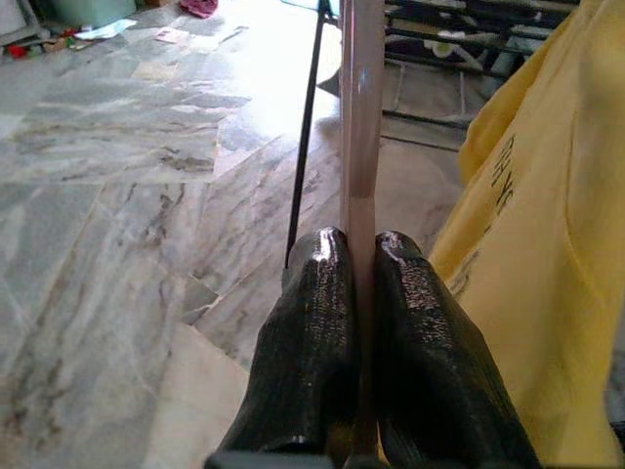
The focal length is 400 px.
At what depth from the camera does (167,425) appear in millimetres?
709

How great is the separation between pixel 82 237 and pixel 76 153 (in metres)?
0.346

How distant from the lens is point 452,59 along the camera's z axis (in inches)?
47.74

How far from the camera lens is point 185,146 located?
1220 millimetres

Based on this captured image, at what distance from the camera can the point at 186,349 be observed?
0.803 m

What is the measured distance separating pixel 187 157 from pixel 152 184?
0.451 feet

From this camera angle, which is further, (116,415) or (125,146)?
(125,146)

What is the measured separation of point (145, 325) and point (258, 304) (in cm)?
23.7

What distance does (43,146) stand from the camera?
1189mm

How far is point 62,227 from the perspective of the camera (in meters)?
0.987

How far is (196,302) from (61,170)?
61.7 centimetres

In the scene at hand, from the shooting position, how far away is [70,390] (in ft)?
2.429

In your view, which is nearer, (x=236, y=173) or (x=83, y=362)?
(x=83, y=362)

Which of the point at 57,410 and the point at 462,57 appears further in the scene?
the point at 462,57

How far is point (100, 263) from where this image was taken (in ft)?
3.032

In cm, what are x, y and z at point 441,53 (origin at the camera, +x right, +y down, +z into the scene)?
(38.8, -52.9, 118.1)

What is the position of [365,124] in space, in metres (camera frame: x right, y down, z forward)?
(0.011, -0.022, 0.081)
